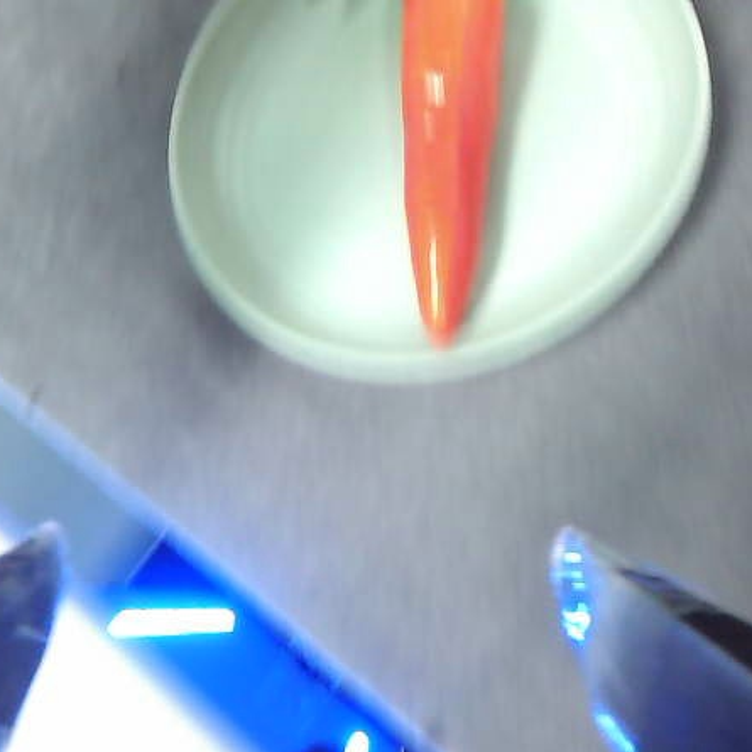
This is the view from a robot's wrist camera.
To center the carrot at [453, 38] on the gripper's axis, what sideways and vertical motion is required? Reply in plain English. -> Shift it 5.0 centimetres to the right and 9.5 centimetres up.
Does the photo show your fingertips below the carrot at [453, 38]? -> Yes.
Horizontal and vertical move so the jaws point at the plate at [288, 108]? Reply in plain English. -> 1.0 centimetres to the left and 7.2 centimetres up.
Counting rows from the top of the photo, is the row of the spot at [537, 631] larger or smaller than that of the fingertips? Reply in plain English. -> The row number is larger for the spot at [537, 631].
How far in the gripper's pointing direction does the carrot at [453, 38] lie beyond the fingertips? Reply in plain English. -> Looks like 18.3 centimetres.
